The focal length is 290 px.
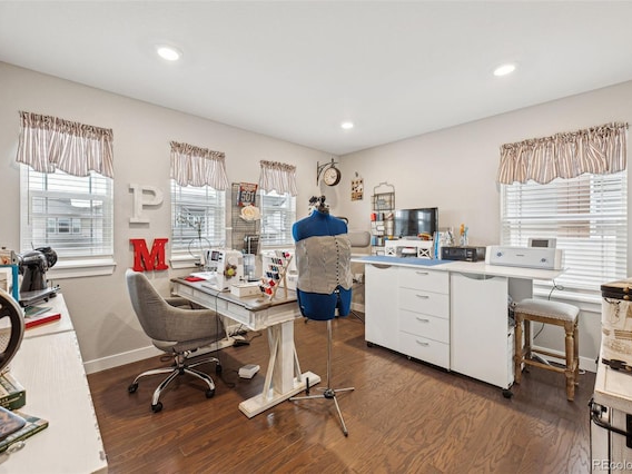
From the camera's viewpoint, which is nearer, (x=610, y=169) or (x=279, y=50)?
(x=279, y=50)

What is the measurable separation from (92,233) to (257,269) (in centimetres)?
186

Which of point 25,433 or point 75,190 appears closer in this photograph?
point 25,433

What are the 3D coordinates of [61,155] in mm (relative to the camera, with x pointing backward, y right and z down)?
(-2417, -2191, -704)

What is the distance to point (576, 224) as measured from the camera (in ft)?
9.42

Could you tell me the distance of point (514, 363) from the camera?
8.05 feet

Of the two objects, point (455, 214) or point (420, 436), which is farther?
point (455, 214)

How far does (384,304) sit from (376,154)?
8.02ft

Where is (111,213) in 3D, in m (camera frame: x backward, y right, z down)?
(-2.70, -1.96, -0.23)

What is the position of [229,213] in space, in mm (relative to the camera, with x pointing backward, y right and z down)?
(-3568, -1082, -299)

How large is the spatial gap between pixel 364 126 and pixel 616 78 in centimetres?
227

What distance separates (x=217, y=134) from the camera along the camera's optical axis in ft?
11.3

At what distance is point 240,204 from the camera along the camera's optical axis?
11.8 ft

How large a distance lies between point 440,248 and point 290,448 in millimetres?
2448

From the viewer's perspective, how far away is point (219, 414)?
2013 millimetres

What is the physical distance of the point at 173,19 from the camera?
1.78m

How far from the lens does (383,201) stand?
4.43m

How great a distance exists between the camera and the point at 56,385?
900 millimetres

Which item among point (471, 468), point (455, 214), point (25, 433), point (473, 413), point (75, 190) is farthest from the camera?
point (455, 214)

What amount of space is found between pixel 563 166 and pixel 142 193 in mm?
4148

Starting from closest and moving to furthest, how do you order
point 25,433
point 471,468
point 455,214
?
point 25,433, point 471,468, point 455,214

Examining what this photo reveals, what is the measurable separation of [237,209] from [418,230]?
2.31 metres

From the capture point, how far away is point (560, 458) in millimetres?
1673
